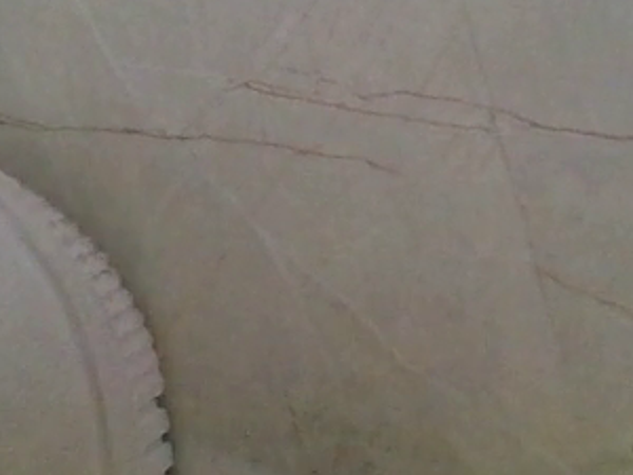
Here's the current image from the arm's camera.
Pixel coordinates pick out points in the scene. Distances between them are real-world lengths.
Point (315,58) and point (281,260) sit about 24 mm from each other.
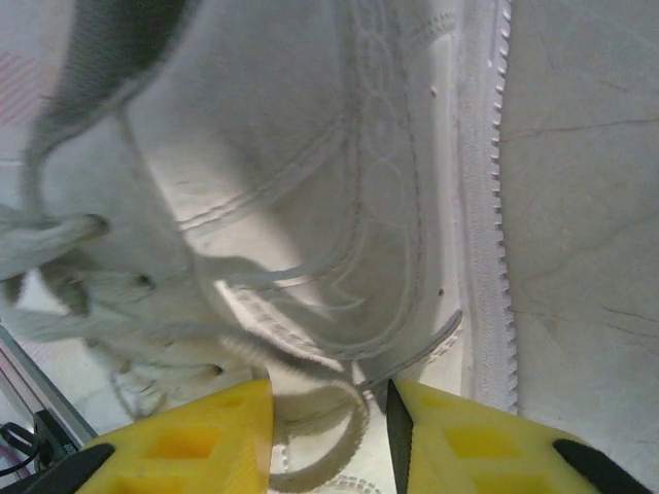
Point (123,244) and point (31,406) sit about 519 mm from each other.
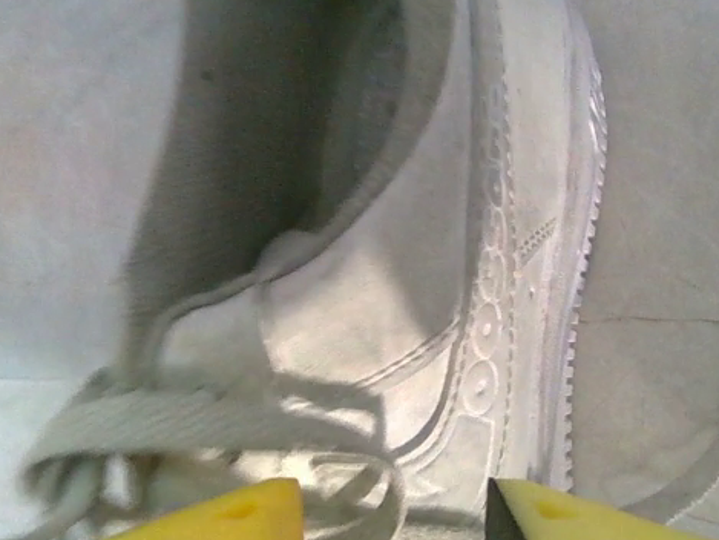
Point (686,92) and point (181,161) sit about 128 mm from each other.
